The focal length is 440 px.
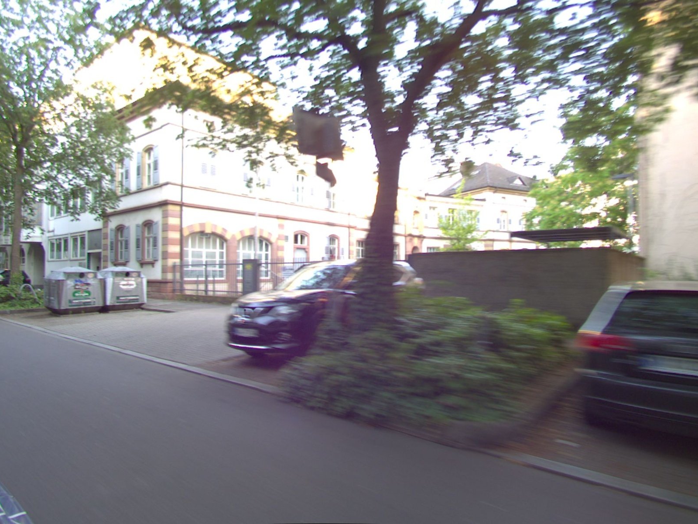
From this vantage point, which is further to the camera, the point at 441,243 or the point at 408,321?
the point at 441,243

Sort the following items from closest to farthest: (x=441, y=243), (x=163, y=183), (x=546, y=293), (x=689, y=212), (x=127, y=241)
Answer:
1. (x=546, y=293)
2. (x=689, y=212)
3. (x=163, y=183)
4. (x=127, y=241)
5. (x=441, y=243)

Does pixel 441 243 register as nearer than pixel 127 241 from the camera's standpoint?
No

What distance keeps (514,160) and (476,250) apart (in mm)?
2422

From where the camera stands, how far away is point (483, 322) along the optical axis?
5944mm

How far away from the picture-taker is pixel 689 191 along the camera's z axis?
1513 centimetres

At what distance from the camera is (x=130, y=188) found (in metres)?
22.1

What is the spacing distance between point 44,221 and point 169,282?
17.8 m

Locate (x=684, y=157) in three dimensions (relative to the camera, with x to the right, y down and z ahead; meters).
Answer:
(11.24, -3.41, 15.20)

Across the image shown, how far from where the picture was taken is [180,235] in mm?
20151

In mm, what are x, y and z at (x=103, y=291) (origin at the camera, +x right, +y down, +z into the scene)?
(-8802, 1029, 15197)

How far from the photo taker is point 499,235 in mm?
43685

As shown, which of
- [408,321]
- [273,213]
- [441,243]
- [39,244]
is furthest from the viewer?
[441,243]

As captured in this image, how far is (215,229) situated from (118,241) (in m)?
5.94

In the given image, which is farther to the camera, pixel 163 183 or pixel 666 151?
pixel 163 183

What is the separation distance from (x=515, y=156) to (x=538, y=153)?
46 centimetres

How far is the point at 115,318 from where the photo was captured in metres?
14.0

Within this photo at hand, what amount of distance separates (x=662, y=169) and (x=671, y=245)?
257 centimetres

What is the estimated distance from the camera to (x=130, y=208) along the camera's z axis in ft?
72.2

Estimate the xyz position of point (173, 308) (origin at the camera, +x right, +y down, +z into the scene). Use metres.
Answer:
(-6.69, 1.75, 16.31)

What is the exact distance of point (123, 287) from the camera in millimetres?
15559

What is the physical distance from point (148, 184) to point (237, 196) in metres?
4.45

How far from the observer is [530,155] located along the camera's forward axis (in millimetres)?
9699
